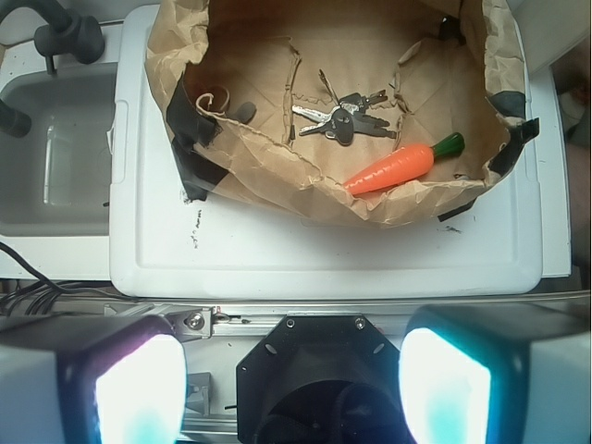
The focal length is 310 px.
range offset point (x=82, y=198) behind point (x=326, y=206):
14cm
lens-to-point (x=230, y=32) distance:
28cm
true distance point (x=326, y=206) to point (x=230, y=32):
22cm
measured depth of point (x=353, y=30):
28cm
